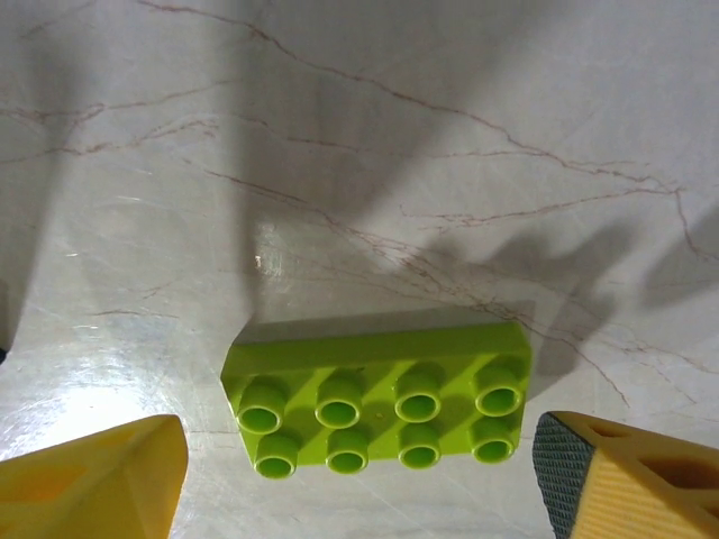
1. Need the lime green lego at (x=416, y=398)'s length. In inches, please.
2.3 in
